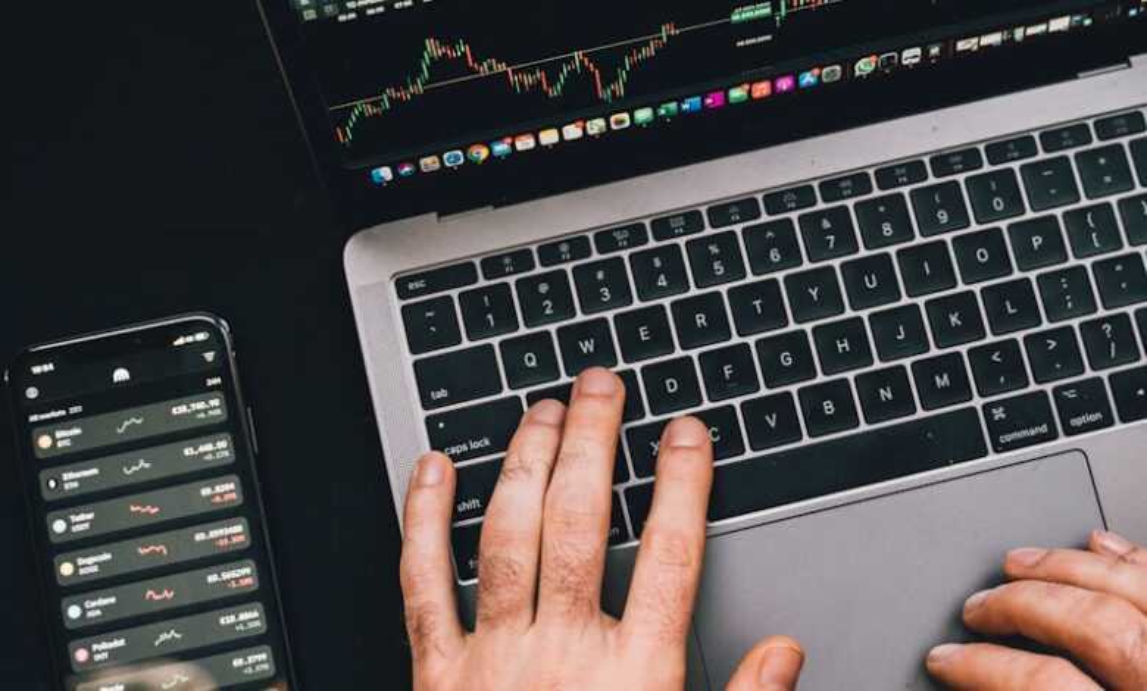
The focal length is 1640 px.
What depth would a depth sensor at the camera report for the keyboard key @ (x=844, y=463)? Answer in cm.
52.4 centimeters.
How far does the keyboard key @ (x=844, y=463) sit from the spot at (x=703, y=6)? Answer in cm.
15.1 centimeters.
Guess how far the spot at (x=669, y=81) is from the lens. Answer in cm.
51.9 centimeters.
Give the depth of the spot at (x=703, y=6) relative to the camera. Answer in cm.
50.2 centimeters.
What depth does the camera see the spot at (x=1071, y=234) at? Answer in cm.
53.2 centimeters.
depth from camera for the spot at (x=333, y=524)
Answer in cm.
54.7 centimeters.
